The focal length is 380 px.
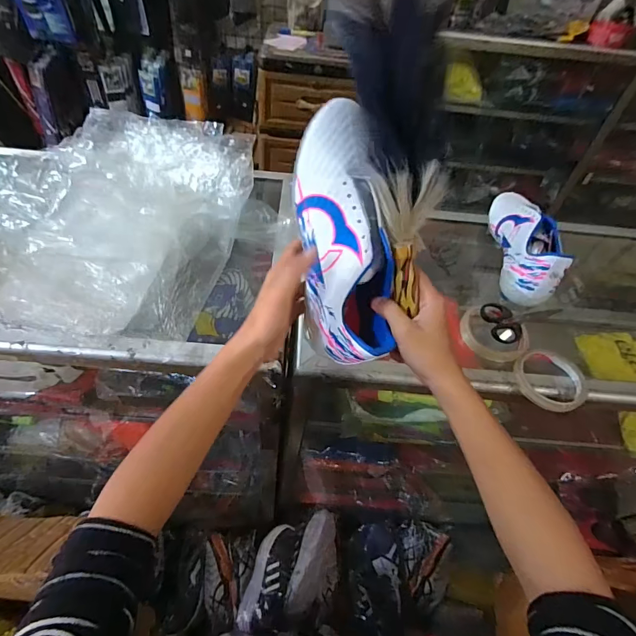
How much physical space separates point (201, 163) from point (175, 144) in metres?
0.054

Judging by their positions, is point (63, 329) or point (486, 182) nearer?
point (63, 329)

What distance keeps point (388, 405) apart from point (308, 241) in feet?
1.125

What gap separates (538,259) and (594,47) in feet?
4.907

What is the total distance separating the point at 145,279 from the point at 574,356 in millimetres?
927

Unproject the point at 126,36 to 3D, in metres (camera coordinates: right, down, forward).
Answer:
(-0.789, -1.133, 1.634)

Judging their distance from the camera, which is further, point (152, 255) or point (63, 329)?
point (152, 255)

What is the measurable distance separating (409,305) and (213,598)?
1090 mm

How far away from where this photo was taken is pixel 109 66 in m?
1.675

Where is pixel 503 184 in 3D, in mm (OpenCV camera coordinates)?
(873, -620, 1950)

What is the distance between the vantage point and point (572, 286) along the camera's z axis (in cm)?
212.0

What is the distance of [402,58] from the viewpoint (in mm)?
335

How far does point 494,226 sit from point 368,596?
3.322 feet

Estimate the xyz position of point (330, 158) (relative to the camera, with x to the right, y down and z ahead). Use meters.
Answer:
(0.010, -0.148, 0.379)

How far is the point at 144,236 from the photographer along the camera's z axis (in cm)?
52.5

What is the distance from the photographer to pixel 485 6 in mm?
1556

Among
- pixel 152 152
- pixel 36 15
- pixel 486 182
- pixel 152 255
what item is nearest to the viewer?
pixel 152 255

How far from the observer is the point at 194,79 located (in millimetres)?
1767

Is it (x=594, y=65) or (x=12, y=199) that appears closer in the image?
(x=12, y=199)

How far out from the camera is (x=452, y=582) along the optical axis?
43.40 inches

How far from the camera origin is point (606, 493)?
1.055 metres

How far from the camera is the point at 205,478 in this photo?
3.873ft

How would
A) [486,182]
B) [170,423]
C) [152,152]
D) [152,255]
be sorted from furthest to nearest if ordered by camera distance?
[486,182]
[152,152]
[152,255]
[170,423]
